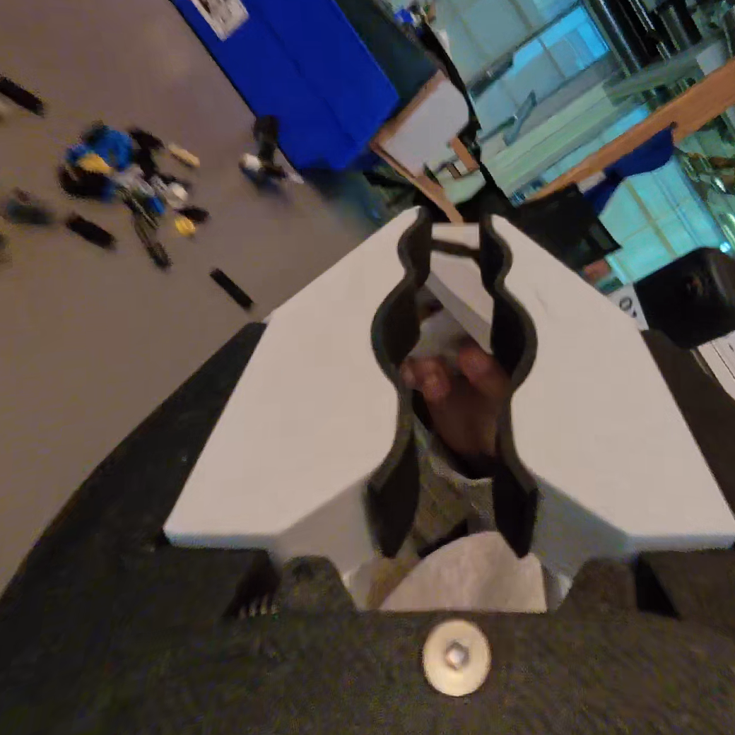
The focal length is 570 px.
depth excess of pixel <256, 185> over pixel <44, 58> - 11.4 cm.
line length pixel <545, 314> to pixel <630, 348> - 1.5 cm.
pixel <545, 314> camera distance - 9.4 cm.
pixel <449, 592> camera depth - 25.1 cm.
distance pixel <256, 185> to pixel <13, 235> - 19.5 cm.
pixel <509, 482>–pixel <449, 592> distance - 19.0 cm.
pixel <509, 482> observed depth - 7.7 cm.
